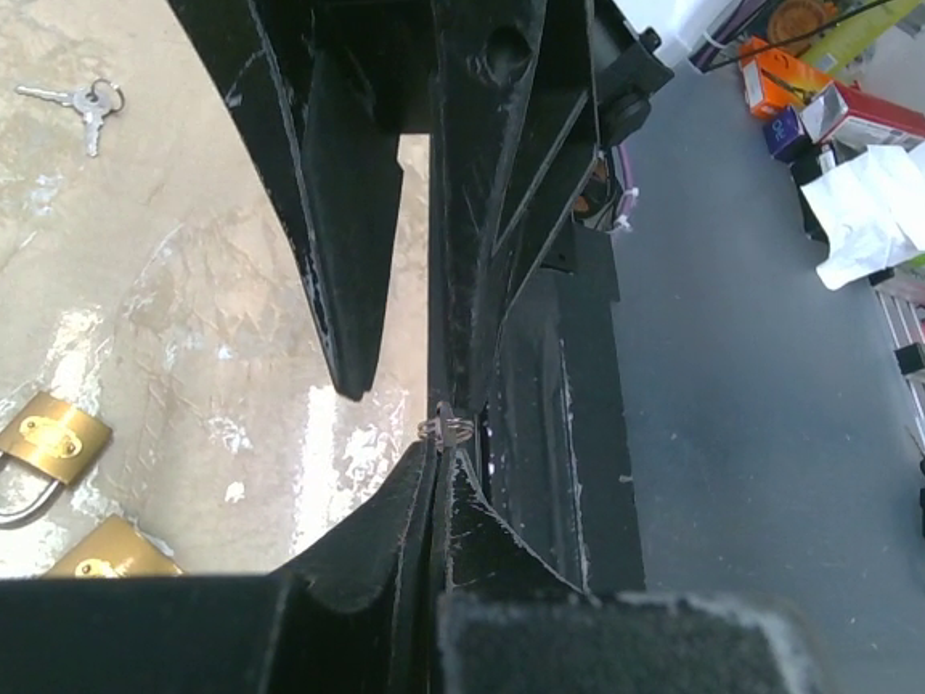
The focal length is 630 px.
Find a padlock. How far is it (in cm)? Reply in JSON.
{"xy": [50, 437], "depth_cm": 28.0}
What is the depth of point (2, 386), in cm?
29.0
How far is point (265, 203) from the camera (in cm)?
39.6
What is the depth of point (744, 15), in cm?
68.0
